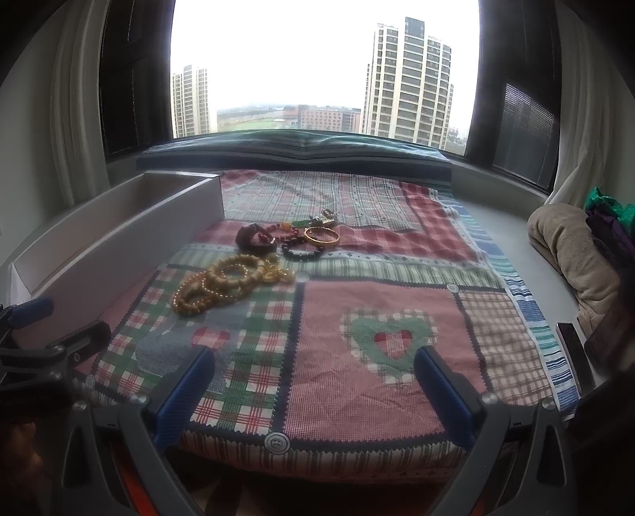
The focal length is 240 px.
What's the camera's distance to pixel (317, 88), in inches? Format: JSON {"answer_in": 28.1}
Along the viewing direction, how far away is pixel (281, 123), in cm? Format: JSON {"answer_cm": 80.6}
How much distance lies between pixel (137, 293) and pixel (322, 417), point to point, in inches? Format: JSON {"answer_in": 12.8}
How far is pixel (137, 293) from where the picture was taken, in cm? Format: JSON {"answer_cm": 31.3}
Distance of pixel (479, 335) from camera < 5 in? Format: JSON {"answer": false}
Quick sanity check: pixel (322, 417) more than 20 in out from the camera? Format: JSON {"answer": false}
